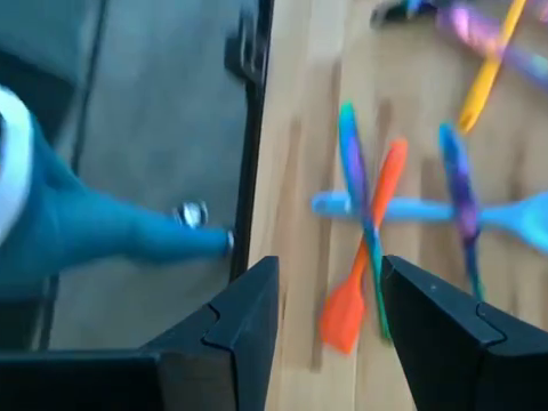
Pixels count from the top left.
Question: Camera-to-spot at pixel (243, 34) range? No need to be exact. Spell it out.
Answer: forty-one centimetres

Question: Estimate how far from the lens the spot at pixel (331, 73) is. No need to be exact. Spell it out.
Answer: forty-one centimetres

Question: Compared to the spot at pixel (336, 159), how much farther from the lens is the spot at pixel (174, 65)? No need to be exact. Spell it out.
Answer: one hundred thirty-seven centimetres

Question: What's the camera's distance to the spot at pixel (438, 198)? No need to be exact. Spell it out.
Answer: thirty-four centimetres

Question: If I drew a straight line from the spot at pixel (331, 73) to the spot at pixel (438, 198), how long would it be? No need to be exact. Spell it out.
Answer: eighteen centimetres

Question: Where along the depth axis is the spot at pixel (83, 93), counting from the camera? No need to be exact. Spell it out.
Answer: two hundred one centimetres

